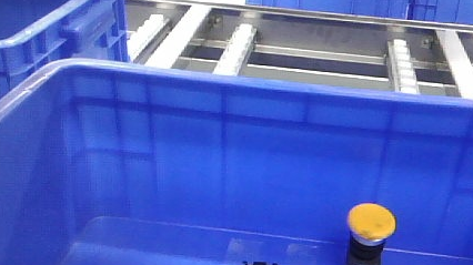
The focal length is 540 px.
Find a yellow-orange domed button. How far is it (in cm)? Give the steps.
Position in the image: (371, 221)
Edges: (348, 221), (395, 221)
Apparent size = 395 − 348 = 47 px
Physical size ≈ 3.7 cm
Distance from the camera = focal length × physical size / apparent size = 540 × 3.7 / 47 = 42.5 cm
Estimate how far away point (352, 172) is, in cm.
46.1
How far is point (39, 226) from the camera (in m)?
0.43
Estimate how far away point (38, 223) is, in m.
0.43
